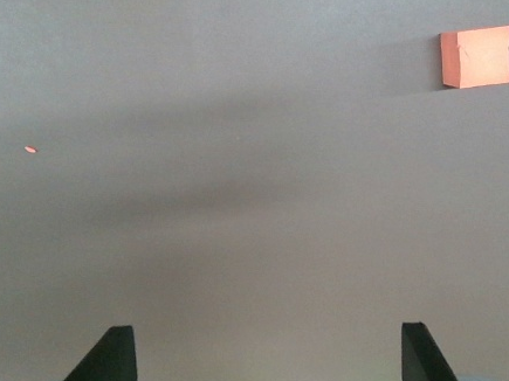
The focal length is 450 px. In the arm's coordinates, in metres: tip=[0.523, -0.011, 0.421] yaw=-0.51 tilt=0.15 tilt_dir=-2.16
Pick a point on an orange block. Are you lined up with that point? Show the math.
Orange block: at (474, 53)
Spot straight below the gripper: (290, 124)
Gap right in the image ~ 0.203 m
Gap up in the image ~ 0.087 m
Image right, in the arm's axes = (cos(yaw), sin(yaw)) = (cos(-0.51), sin(-0.51)) = (0.873, -0.488)
Image up, in the arm's axes = (-sin(yaw), cos(yaw)) = (0.488, 0.873)
Move = gap right * image right + gap up * image up = 0.203 * (0.873, -0.488) + 0.087 * (0.488, 0.873) = (0.220, -0.023) m
Goal = tip + move = (0.523, -0.011) + (0.220, -0.023) = (0.743, -0.034) m
Length of the move = sqrt(0.220**2 + (-0.023)**2) = 0.221 m
Lined up (within 0.02 m)? 0.221 >= 0.02, so no
